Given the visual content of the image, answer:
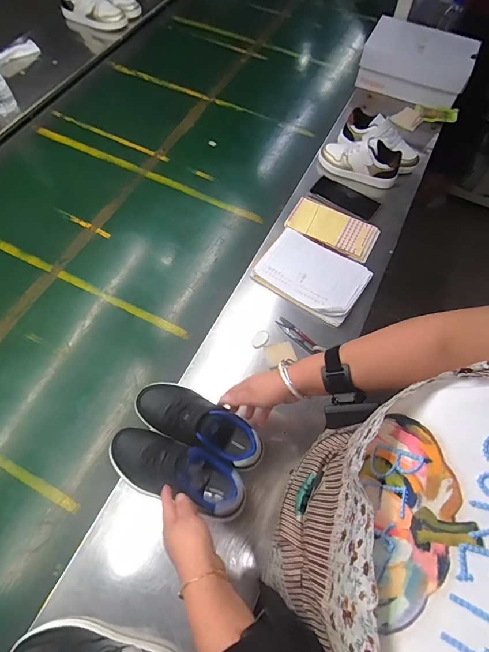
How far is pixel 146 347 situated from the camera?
71.9 centimetres

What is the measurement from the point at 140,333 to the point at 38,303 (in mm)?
233

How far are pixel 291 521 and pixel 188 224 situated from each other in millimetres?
672

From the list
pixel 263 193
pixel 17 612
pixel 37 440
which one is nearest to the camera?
pixel 17 612

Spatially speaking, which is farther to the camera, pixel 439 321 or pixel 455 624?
pixel 439 321

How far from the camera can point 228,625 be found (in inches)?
13.42

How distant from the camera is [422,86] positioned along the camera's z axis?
1003 mm

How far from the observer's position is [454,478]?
0.712ft

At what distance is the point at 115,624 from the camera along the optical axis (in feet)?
1.688

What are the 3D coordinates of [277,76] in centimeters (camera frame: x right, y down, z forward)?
(10.0, -76.5, 113.2)

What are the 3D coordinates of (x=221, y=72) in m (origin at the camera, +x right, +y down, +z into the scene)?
(-0.079, -0.880, 1.284)

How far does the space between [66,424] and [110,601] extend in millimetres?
288

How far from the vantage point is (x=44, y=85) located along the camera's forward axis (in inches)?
42.26

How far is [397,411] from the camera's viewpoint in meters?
0.267

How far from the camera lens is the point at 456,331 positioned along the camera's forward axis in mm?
370

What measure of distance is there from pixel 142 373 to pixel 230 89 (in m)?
0.879

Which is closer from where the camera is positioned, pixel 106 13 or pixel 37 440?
pixel 37 440

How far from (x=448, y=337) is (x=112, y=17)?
1.431 m

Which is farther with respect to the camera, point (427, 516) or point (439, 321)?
point (439, 321)

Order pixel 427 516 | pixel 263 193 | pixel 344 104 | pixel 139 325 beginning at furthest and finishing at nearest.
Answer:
pixel 344 104 → pixel 263 193 → pixel 139 325 → pixel 427 516

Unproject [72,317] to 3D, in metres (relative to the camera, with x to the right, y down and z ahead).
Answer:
(-0.352, -0.018, 0.758)

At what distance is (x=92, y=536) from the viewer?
21.76 inches

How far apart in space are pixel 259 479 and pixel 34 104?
3.827ft
